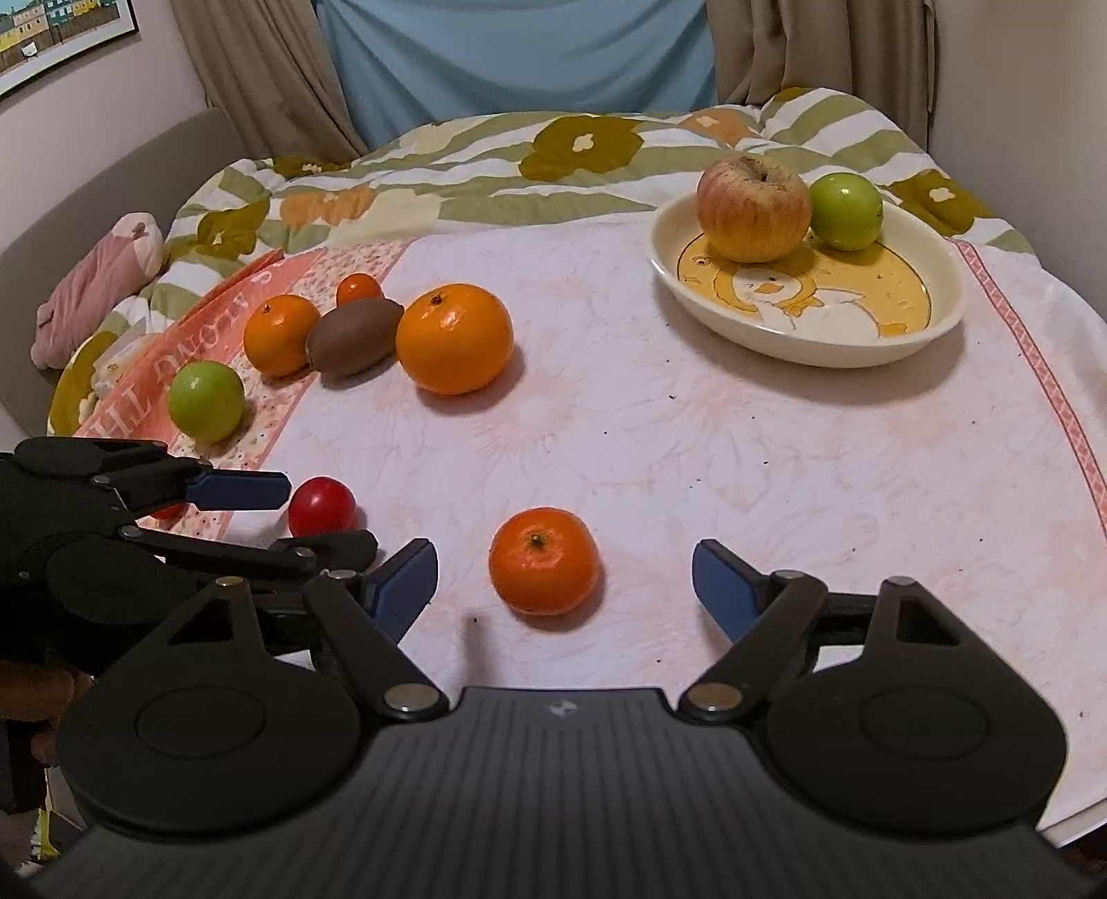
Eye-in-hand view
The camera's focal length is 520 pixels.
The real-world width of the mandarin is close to 1.5 inches.
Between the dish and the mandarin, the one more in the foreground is the mandarin.
